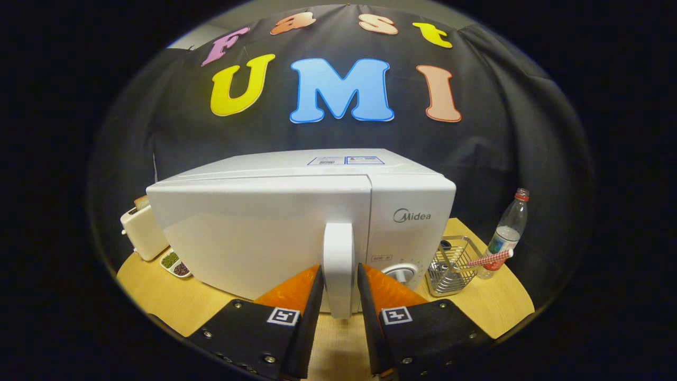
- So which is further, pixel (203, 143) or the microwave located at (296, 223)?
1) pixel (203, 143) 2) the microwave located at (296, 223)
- 1) pixel (203, 143)
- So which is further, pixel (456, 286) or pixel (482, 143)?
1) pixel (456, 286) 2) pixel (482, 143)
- 2) pixel (482, 143)
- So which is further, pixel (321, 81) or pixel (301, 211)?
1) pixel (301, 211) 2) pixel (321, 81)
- 2) pixel (321, 81)
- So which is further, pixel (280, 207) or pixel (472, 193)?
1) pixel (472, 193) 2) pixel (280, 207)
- 1) pixel (472, 193)
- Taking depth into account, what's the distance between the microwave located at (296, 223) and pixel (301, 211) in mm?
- 13 millimeters.
